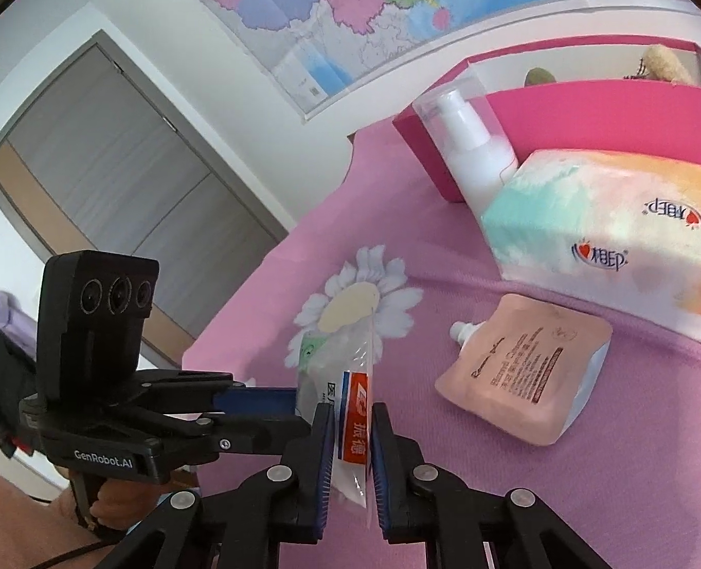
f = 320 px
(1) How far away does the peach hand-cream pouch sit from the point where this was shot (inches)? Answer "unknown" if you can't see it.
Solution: 4.7 inches
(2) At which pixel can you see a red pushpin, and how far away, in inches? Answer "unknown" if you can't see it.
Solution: unknown
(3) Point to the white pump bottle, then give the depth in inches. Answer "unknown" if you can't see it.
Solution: (473, 149), 6.5 inches
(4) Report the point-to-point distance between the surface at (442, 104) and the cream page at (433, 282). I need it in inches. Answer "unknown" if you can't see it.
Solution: unknown
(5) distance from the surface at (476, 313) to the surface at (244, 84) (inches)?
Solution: 37.1 inches
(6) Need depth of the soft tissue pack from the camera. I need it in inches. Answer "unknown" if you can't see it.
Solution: 4.1 inches
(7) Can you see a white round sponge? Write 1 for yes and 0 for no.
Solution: 0
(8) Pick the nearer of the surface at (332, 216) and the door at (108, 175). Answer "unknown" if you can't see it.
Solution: the surface at (332, 216)
